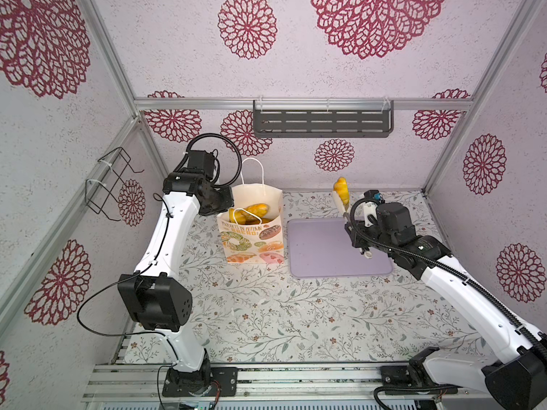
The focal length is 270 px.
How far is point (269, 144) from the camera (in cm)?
109.9
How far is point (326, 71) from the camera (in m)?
0.879
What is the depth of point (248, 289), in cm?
93.8
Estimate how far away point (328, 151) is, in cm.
113.7
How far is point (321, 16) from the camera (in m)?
0.762
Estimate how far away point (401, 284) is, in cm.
94.8
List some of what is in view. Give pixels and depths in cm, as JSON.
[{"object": "orange fake croissant", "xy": [260, 208], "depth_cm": 92.3}, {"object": "printed paper bakery bag", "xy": [243, 242], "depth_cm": 87.1}]
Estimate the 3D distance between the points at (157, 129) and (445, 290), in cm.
107.0
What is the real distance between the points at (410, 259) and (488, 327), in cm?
15.8
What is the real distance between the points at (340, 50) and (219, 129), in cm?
50.6
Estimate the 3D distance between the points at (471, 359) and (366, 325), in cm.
34.4
